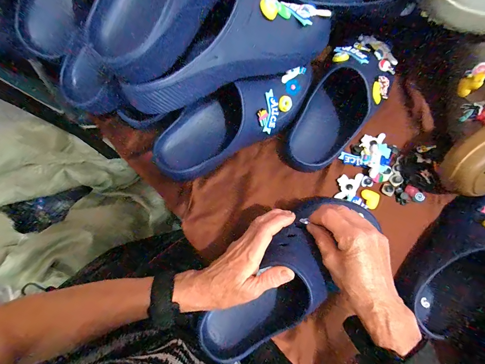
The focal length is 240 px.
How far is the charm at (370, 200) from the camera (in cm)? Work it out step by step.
Opposite edges: (370, 189), (370, 209)
Physical size across the line of sight ~ 3.3 cm
Apparent size = 209 - 189 = 20 px
Distance = focal length * physical size / apparent size = 240 * 3.3 / 20 = 39.6 cm
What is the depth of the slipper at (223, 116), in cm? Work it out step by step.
Opposite edges: (153, 161), (312, 70)
Physical size across the line of sight ~ 28.7 cm
Apparent size = sqrt((312 - 153)**2 + (161 - 70)**2) = 183 px
Distance = focal length * physical size / apparent size = 240 * 28.7 / 183 = 37.6 cm
